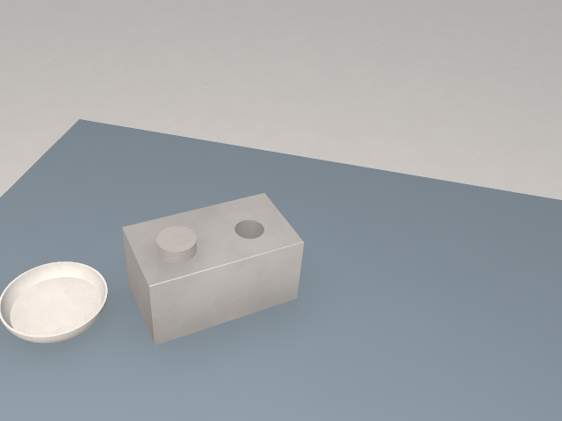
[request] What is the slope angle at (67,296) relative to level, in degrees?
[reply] approx. 0°
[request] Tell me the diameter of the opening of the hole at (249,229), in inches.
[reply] approx. 0.8 inches
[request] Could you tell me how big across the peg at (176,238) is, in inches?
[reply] approx. 1.0 inches
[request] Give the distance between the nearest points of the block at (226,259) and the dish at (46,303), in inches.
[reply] approx. 0.6 inches
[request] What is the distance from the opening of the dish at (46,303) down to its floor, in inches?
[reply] approx. 0.4 inches
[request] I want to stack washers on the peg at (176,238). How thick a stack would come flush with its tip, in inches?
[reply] approx. 0.4 inches
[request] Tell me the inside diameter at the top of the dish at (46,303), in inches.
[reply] approx. 2.5 inches
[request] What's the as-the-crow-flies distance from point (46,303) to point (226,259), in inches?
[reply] approx. 5.0 inches
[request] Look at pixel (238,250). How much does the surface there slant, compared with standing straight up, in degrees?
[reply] approx. 90°
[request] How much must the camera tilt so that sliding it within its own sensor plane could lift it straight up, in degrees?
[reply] approx. 38°
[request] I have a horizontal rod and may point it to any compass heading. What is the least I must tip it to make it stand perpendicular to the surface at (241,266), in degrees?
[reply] approx. 0°
